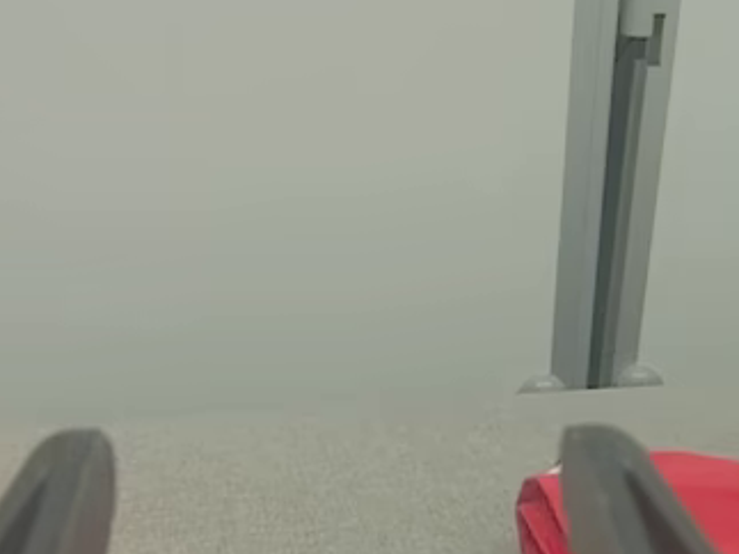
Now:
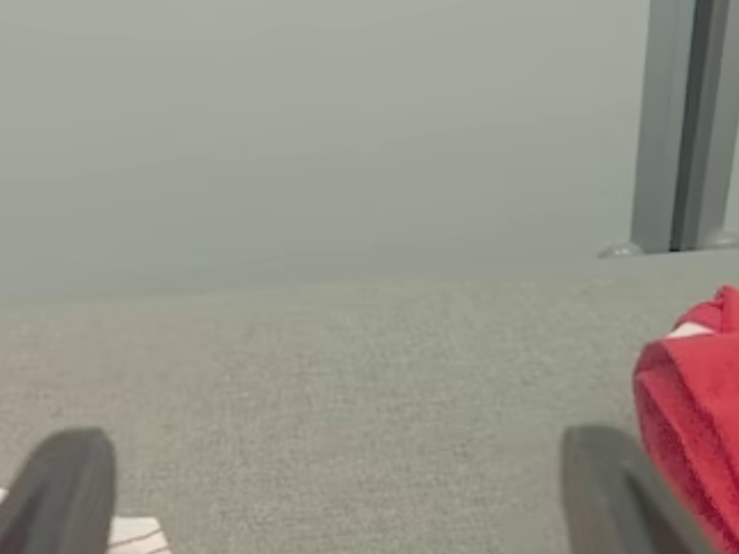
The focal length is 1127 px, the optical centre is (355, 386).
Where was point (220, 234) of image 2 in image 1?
[164, 361]
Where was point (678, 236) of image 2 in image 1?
[596, 370]
